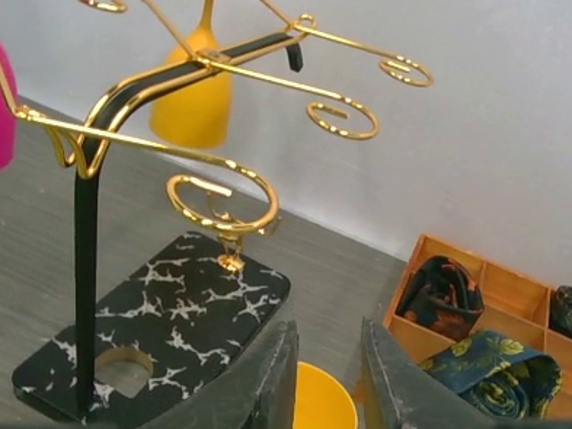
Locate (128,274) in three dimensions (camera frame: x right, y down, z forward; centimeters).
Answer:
(-16.5, 6.4, 61.9)

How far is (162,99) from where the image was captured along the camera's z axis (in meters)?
0.60

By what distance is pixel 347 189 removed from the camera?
0.76m

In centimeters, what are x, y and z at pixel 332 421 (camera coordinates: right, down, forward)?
(2.9, 13.1, 35.1)

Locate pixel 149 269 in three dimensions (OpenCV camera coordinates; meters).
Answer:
(-0.140, 0.058, 0.603)

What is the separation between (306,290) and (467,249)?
22.9 cm

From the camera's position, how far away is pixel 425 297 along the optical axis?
574 millimetres

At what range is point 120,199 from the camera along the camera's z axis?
72.0 cm

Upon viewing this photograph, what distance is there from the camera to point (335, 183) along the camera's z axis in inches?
29.93

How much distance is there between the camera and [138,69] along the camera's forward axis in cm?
79.3

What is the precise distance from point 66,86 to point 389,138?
471 mm

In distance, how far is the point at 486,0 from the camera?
0.59m

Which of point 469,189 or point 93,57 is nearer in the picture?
point 469,189

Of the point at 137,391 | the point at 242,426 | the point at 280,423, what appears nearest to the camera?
the point at 242,426

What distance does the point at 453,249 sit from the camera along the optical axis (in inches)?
27.86

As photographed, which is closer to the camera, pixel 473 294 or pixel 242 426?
pixel 242 426

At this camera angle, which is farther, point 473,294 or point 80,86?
point 80,86

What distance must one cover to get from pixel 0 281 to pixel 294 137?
1.235 ft

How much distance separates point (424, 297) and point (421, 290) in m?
0.02

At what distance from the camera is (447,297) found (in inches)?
24.19

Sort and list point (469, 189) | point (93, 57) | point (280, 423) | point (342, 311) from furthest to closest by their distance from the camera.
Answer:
point (93, 57) > point (469, 189) > point (342, 311) > point (280, 423)

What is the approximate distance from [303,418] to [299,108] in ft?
1.47

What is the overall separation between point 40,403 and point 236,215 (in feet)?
1.13
